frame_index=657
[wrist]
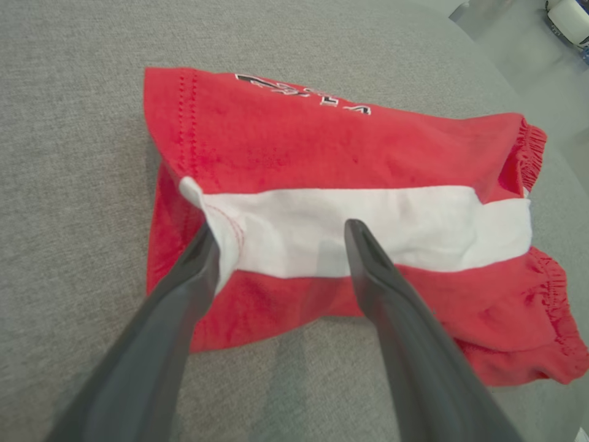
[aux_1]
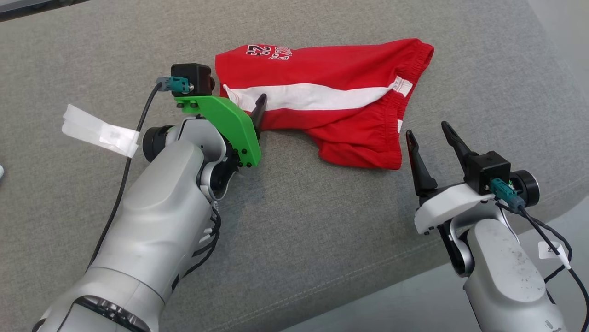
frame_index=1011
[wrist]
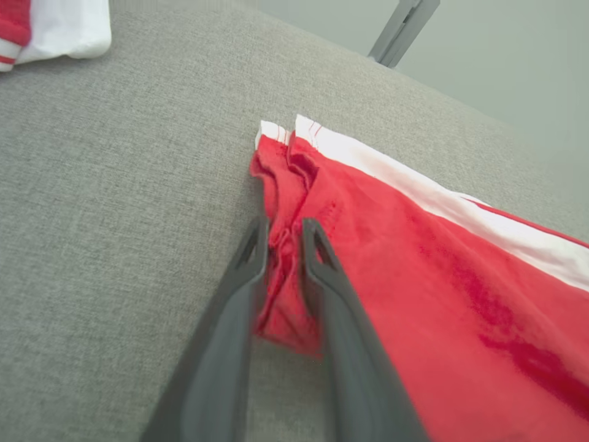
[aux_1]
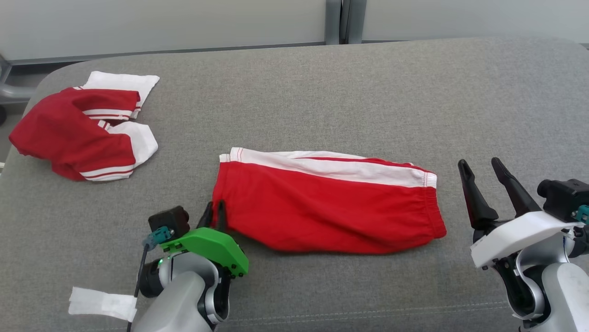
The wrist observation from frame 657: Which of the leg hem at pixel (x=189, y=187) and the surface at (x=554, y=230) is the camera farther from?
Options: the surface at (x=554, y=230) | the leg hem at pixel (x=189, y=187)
the surface at (x=554, y=230)
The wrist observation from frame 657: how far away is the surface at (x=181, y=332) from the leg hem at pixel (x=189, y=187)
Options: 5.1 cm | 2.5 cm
5.1 cm
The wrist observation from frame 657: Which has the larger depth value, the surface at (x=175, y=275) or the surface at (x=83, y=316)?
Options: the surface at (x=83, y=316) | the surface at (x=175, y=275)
the surface at (x=83, y=316)
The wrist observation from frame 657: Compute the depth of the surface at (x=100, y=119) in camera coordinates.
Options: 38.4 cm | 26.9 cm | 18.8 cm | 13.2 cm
13.2 cm
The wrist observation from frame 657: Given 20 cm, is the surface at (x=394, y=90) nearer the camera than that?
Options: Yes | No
No
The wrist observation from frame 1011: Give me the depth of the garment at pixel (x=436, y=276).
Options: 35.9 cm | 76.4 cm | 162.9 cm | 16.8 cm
16.8 cm
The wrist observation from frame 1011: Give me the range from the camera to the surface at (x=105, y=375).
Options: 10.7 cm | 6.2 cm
10.7 cm
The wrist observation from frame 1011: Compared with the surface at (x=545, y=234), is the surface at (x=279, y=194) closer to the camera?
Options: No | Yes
Yes
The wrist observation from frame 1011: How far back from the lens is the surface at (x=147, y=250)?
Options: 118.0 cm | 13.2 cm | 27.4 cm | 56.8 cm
13.2 cm
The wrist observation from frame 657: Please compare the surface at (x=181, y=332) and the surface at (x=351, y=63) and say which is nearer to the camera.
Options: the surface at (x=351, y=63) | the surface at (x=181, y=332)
the surface at (x=181, y=332)
